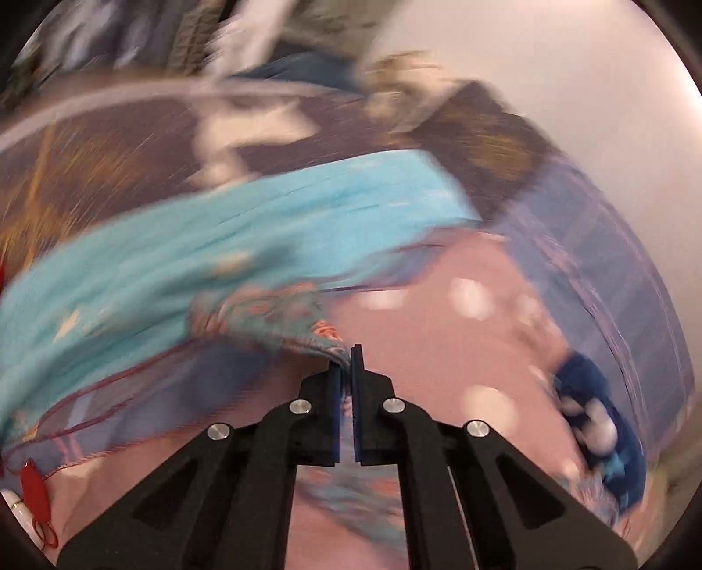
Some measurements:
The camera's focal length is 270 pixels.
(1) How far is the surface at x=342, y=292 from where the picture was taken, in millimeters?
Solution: 274
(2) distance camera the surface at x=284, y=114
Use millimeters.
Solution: 389
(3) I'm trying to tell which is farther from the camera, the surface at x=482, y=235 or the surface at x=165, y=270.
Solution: surface at x=482, y=235
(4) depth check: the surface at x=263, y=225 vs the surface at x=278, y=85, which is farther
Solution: surface at x=278, y=85
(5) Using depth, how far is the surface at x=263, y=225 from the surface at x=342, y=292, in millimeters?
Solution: 103
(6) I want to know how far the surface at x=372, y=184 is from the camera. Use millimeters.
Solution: 378
